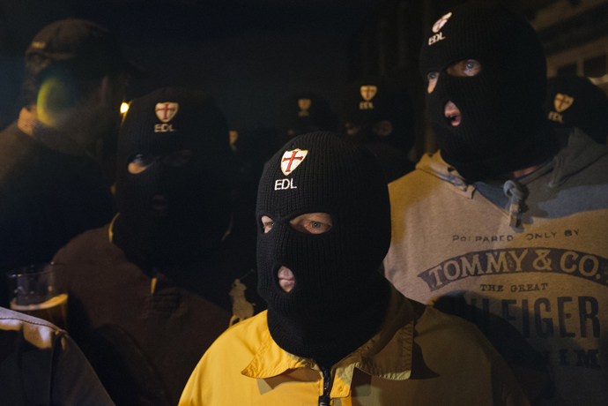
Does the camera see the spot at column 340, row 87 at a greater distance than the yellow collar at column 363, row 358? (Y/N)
Y
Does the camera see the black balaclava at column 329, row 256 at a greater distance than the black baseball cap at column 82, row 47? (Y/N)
N
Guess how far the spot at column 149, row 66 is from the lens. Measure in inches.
Close to 53.8 inches.
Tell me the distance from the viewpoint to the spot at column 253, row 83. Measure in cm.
It's roughly 139.4 centimetres from the lens.
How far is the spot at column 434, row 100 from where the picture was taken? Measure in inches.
47.8 inches from the camera.
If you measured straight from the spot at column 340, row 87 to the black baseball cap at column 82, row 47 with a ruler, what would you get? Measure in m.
Around 0.562 metres.
